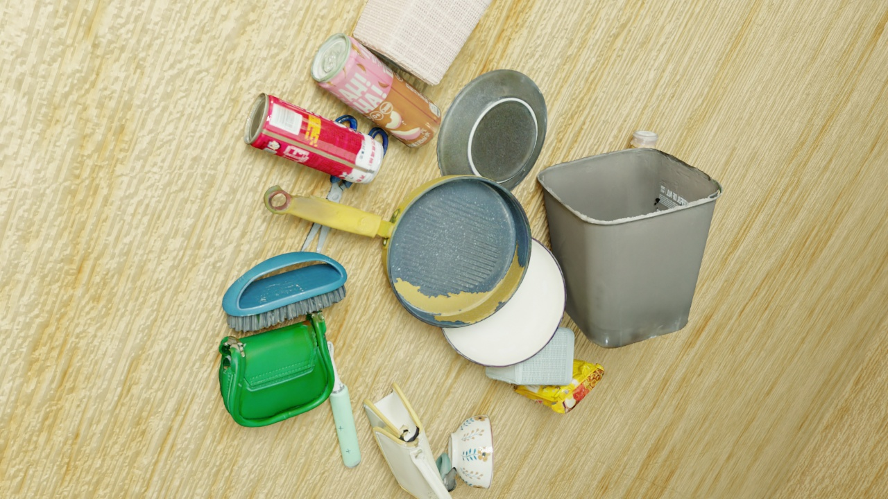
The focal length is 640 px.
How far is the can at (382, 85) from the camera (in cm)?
67.6
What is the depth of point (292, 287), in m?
0.681
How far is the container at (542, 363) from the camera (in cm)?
98.2
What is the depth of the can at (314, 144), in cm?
64.8
